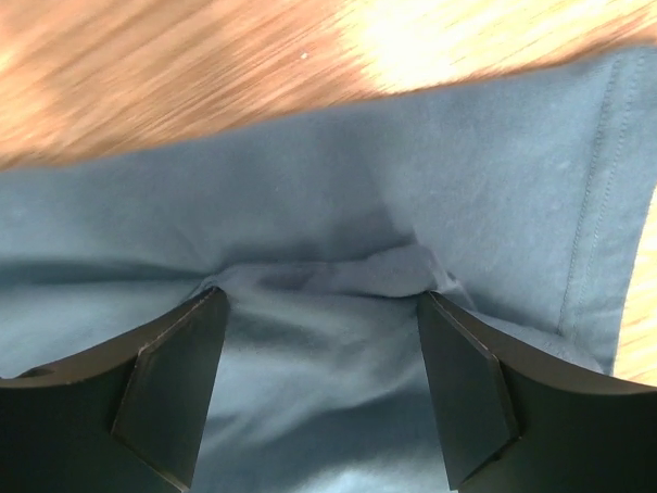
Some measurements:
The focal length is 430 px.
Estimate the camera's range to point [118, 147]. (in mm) 125
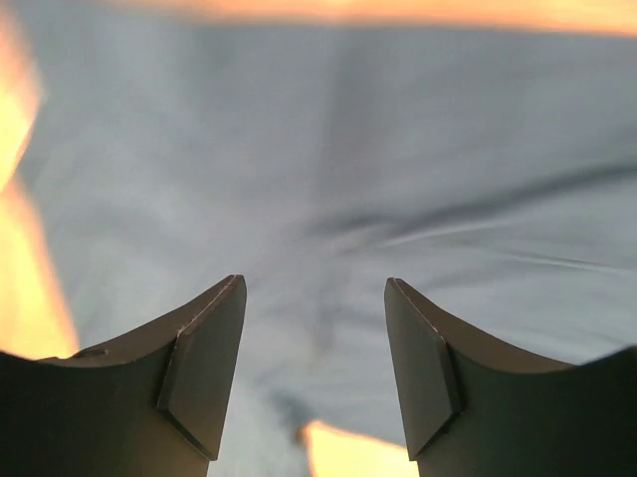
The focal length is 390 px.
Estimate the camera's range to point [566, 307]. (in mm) 265
